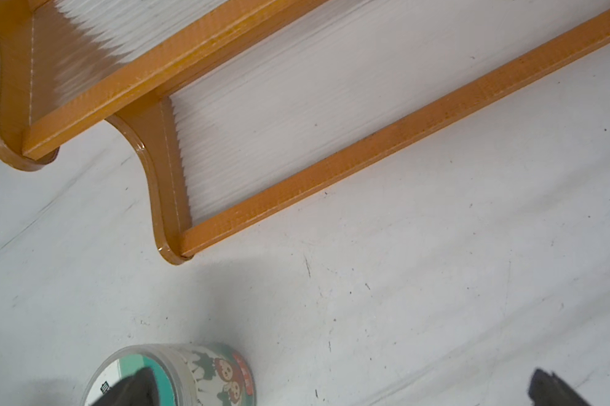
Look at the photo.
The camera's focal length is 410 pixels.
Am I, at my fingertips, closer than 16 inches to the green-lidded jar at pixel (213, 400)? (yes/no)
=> yes
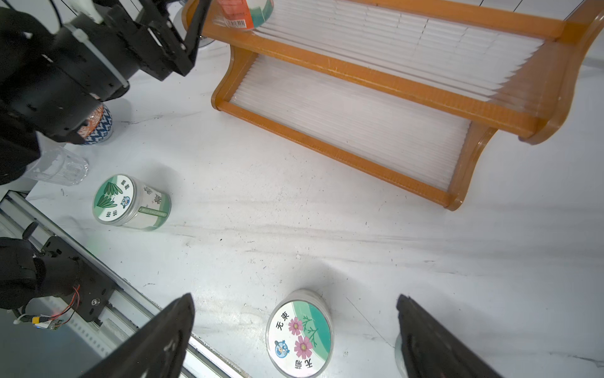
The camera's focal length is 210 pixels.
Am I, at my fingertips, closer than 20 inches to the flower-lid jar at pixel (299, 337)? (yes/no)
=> yes
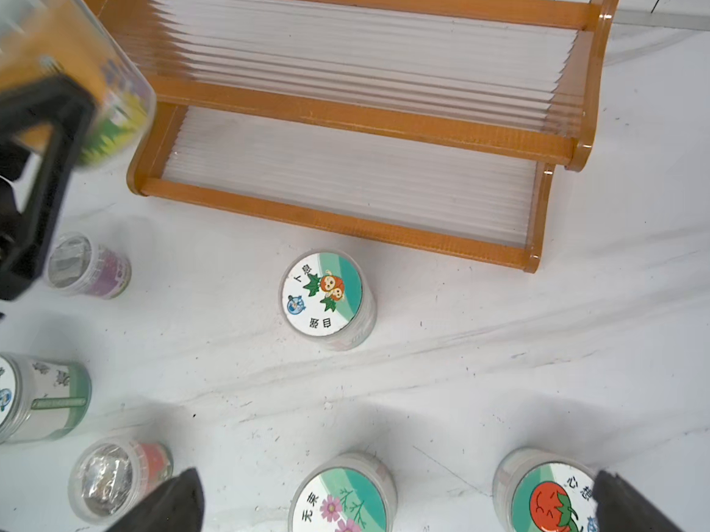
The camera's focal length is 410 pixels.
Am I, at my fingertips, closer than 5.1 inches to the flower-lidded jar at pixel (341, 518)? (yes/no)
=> no
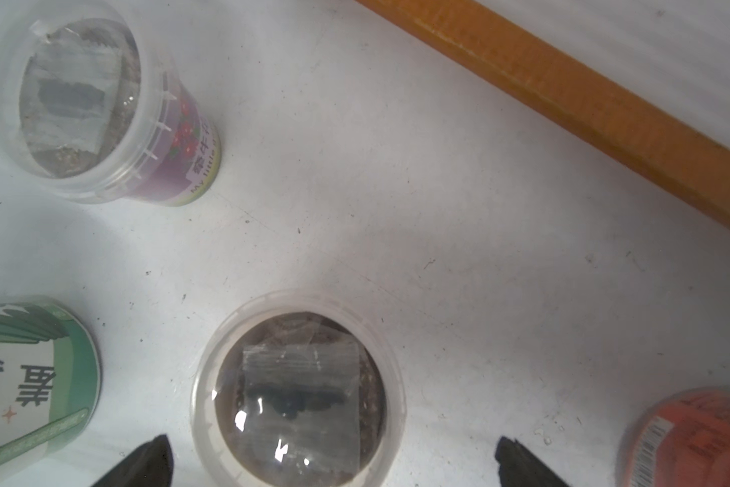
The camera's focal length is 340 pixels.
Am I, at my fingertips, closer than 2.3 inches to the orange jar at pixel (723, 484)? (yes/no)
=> no
